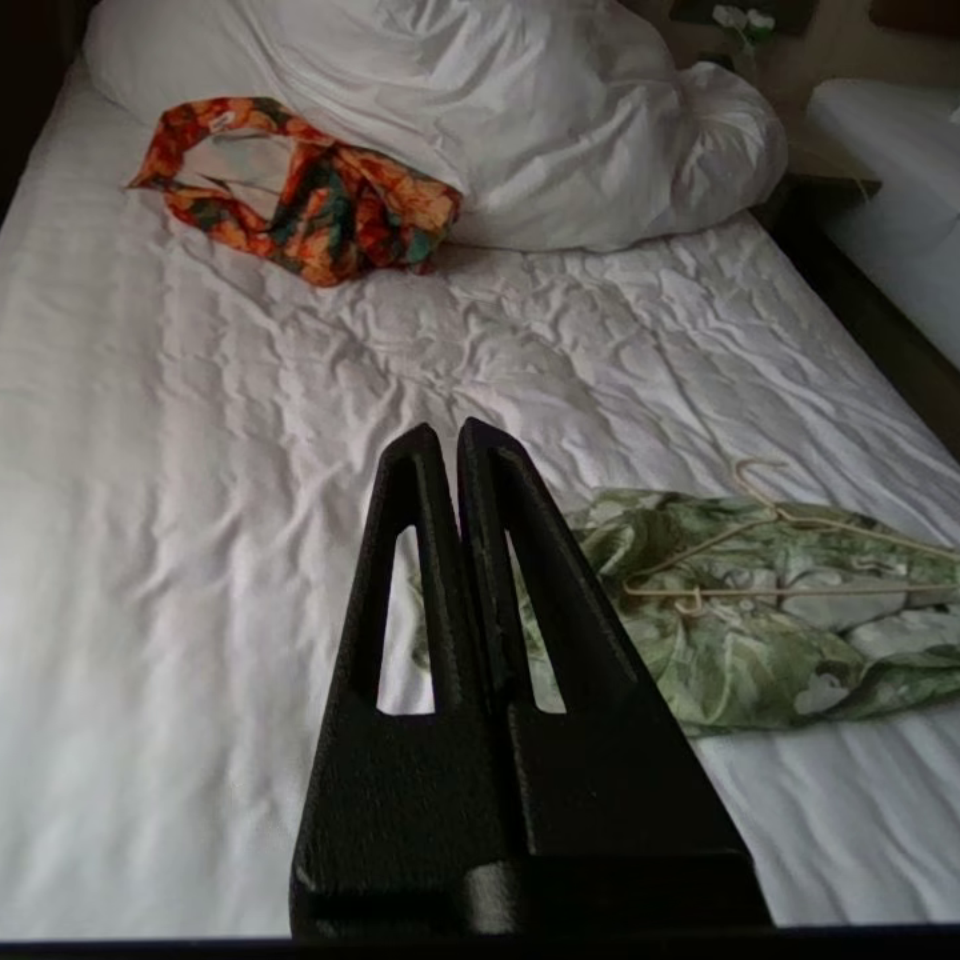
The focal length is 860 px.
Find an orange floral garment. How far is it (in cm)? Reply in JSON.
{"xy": [363, 218], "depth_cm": 112.1}
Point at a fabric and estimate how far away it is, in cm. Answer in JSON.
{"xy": [84, 658], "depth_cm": 67.6}
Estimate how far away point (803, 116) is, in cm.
211.8
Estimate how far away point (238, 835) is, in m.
0.595
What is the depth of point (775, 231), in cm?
222.7
